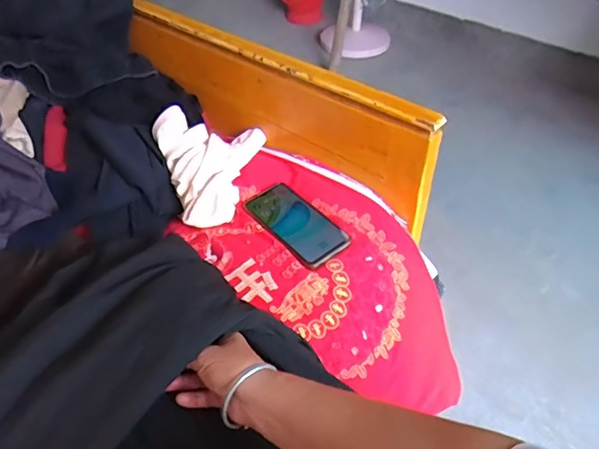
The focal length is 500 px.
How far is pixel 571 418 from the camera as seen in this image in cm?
106.5

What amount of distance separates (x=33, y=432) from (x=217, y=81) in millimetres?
575

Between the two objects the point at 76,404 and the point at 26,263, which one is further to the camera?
the point at 26,263

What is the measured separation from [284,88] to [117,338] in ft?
1.379

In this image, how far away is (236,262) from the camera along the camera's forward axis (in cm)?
65.5

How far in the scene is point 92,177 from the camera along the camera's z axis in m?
0.707

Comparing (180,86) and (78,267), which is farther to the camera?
(180,86)

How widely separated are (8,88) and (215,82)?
308 mm

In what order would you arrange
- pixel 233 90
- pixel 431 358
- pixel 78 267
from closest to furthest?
pixel 78 267
pixel 431 358
pixel 233 90

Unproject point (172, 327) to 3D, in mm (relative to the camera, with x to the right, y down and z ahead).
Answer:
(-121, 99, 478)

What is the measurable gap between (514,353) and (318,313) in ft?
2.517

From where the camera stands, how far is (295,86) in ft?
2.289

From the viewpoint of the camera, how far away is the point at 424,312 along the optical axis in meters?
0.664

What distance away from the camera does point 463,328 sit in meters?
1.173

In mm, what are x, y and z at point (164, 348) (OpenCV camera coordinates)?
(-126, 115, 464)

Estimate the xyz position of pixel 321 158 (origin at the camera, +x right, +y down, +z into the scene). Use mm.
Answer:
(33, -100, 752)

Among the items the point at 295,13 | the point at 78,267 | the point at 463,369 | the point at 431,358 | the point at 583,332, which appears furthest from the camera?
the point at 295,13

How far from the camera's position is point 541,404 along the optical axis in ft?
3.509

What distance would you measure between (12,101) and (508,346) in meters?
1.122

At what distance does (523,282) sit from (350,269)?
0.866 metres

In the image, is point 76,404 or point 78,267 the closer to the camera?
point 76,404

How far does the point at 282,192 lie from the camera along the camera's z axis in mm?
736

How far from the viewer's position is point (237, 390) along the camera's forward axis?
1.447 feet
